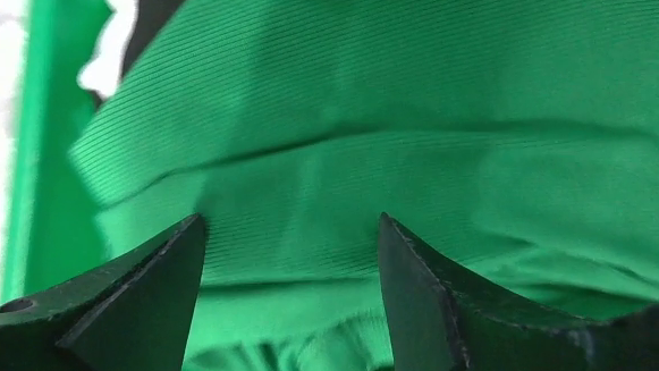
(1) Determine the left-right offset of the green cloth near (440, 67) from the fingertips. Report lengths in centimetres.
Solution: right by 4.6 centimetres
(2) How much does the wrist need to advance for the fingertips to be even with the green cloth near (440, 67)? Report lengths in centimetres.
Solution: 2.9 centimetres
